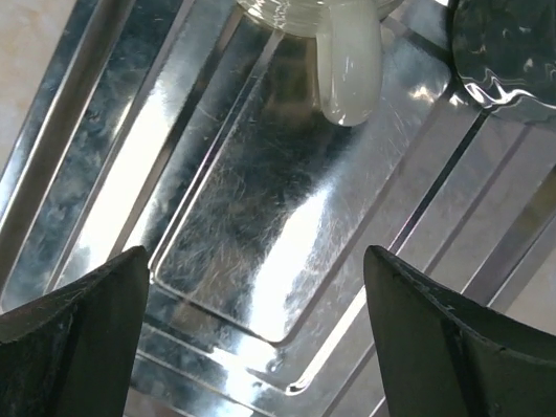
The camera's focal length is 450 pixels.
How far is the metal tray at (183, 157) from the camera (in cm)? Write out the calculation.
Actual span ~ 27.4 cm
Edges: (46, 72), (527, 280)
Apparent span = sqrt((527 - 46)**2 + (280 - 72)**2) = 524 px
Depth = focal length * actual span / apparent span = 450 * 27.4 / 524 = 23.5 cm
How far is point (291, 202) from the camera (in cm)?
23.7
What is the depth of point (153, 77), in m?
0.222
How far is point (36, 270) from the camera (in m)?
0.246
